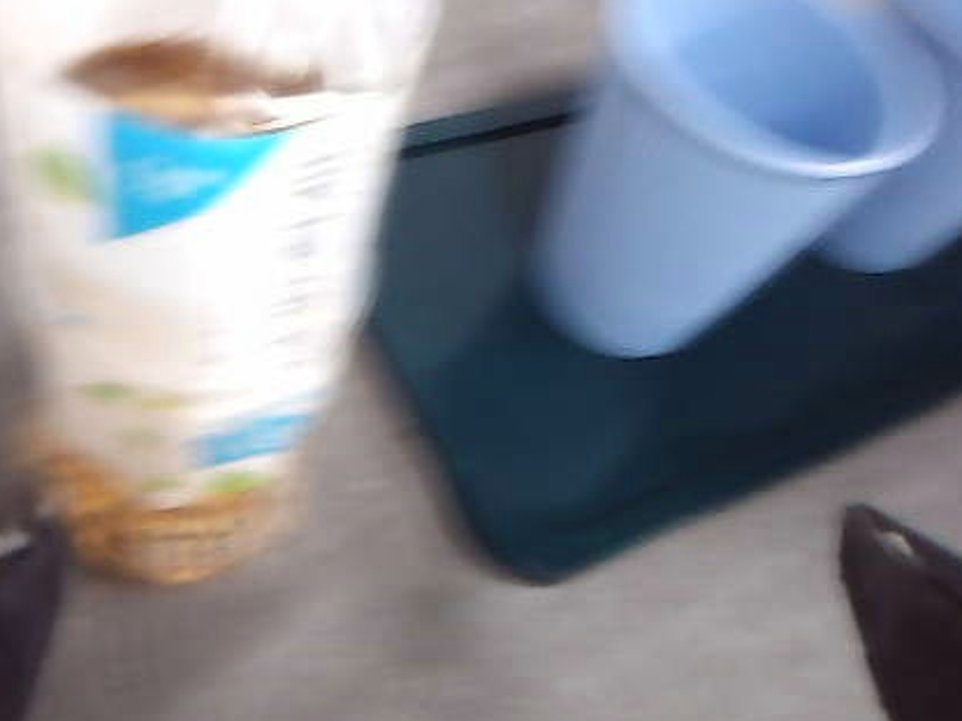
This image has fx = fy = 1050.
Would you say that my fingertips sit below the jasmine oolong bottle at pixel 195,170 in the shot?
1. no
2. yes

2

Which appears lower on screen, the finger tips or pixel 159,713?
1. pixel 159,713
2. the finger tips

1

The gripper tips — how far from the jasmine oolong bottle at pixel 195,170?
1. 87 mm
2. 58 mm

2

